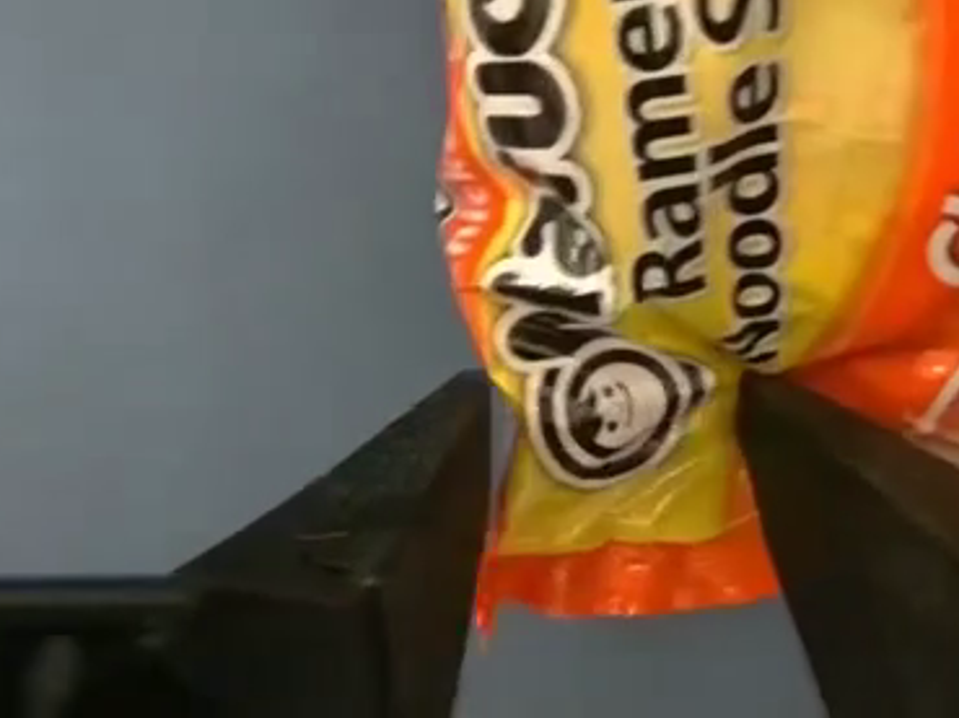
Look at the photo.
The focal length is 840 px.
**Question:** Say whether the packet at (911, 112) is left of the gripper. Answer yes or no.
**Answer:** No.

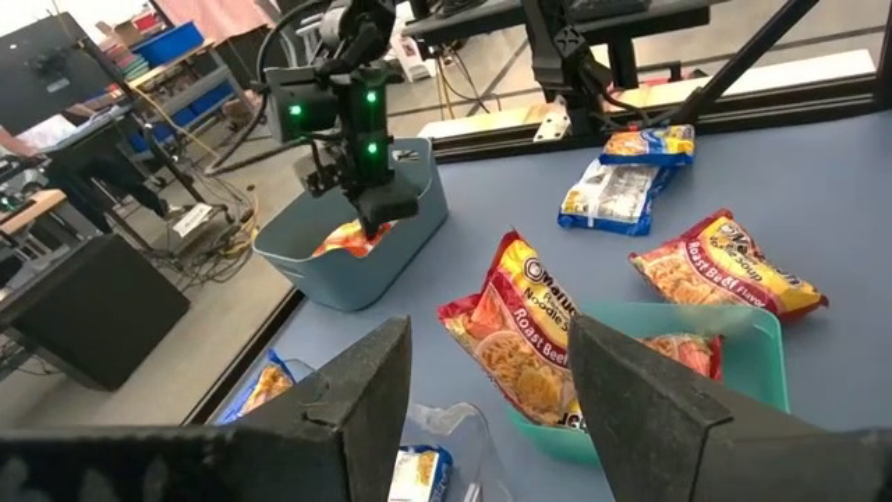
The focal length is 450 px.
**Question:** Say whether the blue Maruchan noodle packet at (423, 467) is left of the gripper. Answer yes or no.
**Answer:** Yes.

